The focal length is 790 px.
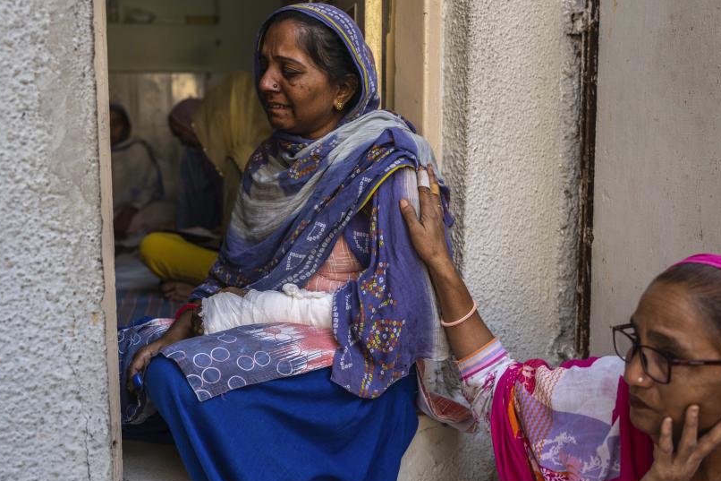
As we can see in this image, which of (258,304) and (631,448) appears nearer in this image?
(631,448)

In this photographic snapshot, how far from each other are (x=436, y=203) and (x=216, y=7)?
574 centimetres

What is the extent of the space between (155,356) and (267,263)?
1.65 ft

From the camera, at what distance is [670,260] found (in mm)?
2635

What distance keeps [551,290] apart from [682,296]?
53.9 inches

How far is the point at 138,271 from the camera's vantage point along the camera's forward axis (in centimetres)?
503

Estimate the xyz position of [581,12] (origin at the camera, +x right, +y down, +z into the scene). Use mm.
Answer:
(828, -853, 2919)

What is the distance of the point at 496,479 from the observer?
9.53ft

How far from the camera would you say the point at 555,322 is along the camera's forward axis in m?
3.03

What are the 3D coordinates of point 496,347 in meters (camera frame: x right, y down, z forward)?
(0.40, 0.32, 2.31)

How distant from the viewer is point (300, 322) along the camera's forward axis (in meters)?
2.27

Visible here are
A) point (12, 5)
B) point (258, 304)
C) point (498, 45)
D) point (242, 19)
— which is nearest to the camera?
point (12, 5)

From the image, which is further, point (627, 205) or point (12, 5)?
point (627, 205)

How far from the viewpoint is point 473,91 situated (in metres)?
2.67

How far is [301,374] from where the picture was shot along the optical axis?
7.06ft

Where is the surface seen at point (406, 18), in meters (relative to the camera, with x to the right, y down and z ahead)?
(0.16, -0.78, 2.78)

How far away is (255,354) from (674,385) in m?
1.04

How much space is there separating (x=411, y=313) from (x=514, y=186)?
84 centimetres

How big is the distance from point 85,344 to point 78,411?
0.16 meters

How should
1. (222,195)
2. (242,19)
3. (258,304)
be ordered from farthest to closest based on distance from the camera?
(242,19) > (222,195) > (258,304)

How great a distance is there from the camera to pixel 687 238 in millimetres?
2558

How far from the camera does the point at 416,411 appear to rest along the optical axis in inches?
100

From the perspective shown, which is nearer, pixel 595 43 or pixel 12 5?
pixel 12 5
